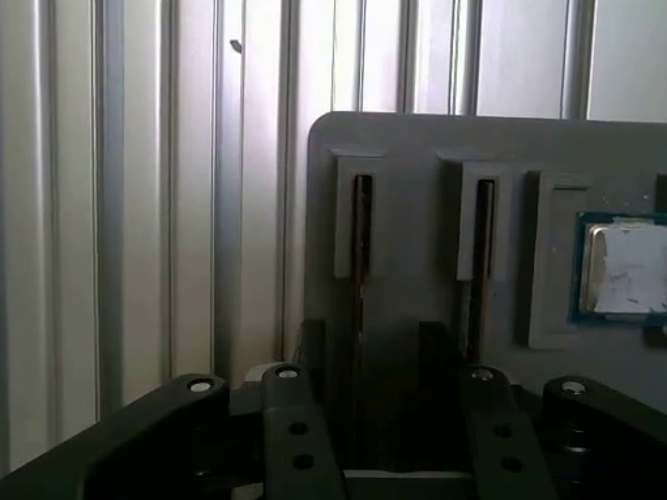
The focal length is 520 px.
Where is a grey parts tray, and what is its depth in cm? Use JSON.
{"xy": [479, 200], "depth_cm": 15.3}
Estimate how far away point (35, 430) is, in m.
0.182
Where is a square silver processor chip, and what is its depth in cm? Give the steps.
Pixel: (632, 256)
Edge pixels: (627, 314), (634, 219)
Apparent size = sqrt((634 - 627)^2 + (314 - 219)^2) = 95 px
True size ≈ 3.1 cm
Depth = focal length * true size / apparent size = 520 * 3.1 / 95 = 17.0 cm
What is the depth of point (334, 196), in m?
0.167
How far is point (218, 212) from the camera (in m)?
0.177
